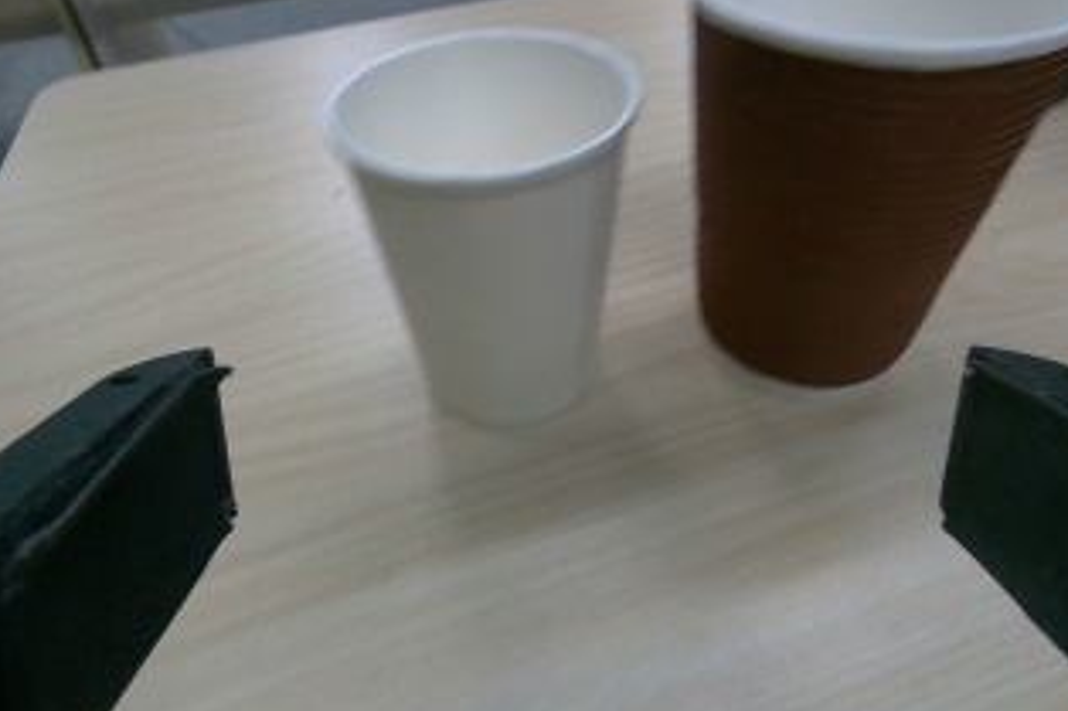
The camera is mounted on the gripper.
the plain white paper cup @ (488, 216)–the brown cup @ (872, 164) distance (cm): 8
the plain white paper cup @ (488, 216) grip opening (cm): 6
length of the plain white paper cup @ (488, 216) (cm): 10
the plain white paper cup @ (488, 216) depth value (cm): 16
